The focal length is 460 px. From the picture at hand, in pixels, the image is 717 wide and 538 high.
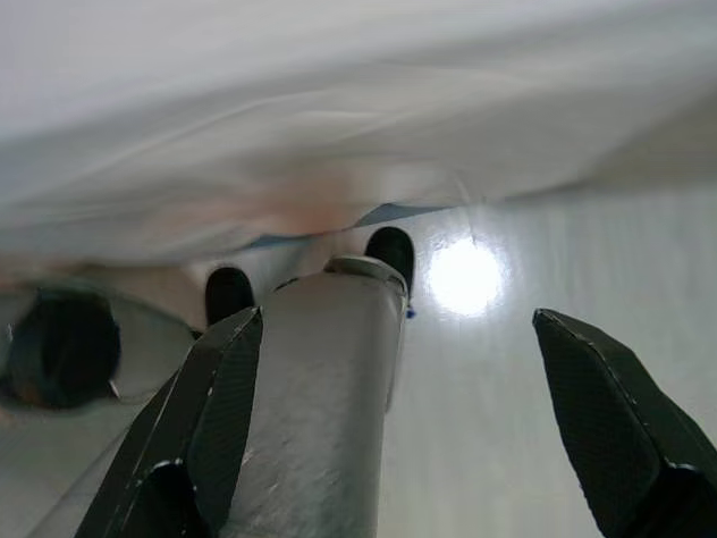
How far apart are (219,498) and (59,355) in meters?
0.296

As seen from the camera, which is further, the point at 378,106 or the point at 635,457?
the point at 378,106

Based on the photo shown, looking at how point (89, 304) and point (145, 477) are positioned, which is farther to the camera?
point (89, 304)

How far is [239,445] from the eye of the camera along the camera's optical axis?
0.294 ft

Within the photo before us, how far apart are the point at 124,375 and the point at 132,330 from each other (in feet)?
0.127

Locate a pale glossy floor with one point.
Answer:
[508, 371]

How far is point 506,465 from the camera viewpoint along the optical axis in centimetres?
63.9

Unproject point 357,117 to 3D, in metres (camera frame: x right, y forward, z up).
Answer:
(0.000, 0.228, 0.076)

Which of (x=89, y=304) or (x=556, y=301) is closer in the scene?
(x=89, y=304)

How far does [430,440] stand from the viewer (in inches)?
25.48

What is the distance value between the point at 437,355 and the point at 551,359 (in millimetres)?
552

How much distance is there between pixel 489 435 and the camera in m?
0.640

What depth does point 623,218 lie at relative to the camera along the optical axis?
0.616 metres

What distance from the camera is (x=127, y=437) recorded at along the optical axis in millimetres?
71

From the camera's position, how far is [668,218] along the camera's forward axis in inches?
23.48

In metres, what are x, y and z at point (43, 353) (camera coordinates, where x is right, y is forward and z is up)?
(-0.208, 0.303, -0.056)

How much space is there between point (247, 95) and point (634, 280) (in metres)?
0.588

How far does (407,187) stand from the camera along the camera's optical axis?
0.352 metres
